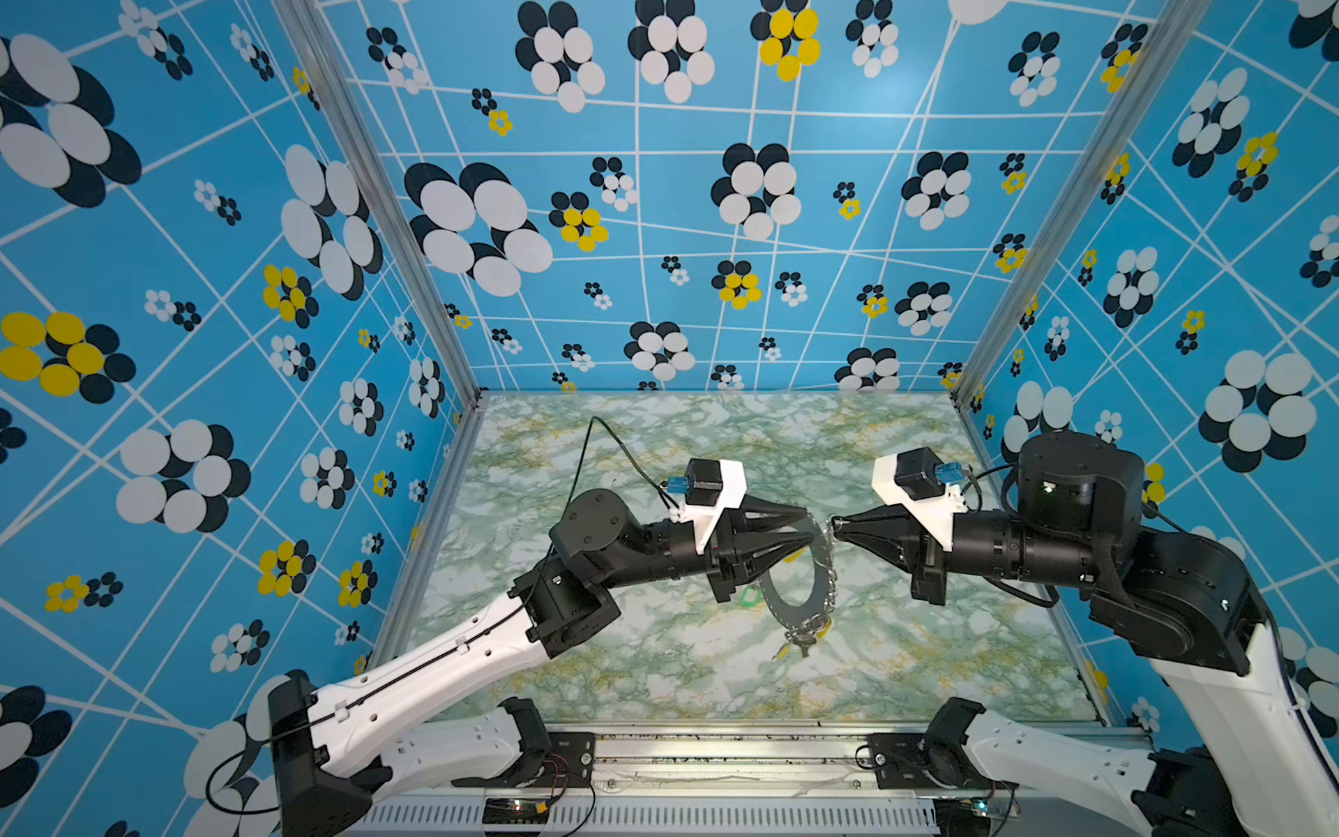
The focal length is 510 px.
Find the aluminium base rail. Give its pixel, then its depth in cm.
(701, 783), 73.5 cm
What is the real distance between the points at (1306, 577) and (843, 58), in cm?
87.1
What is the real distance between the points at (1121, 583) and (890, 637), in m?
0.57
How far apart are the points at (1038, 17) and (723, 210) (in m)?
0.51
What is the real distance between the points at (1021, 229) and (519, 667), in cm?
108.0
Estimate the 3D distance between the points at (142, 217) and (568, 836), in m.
0.87
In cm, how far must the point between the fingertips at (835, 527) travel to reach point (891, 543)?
6.4
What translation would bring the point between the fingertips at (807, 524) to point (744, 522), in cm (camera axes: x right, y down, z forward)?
-5.6, 0.3, 3.2
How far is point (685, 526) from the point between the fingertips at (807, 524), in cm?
11.9
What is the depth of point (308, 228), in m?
0.76
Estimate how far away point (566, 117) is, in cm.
81.4
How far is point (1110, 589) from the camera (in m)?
0.36
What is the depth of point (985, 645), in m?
0.85
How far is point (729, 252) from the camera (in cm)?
99.5
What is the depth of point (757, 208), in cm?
93.4
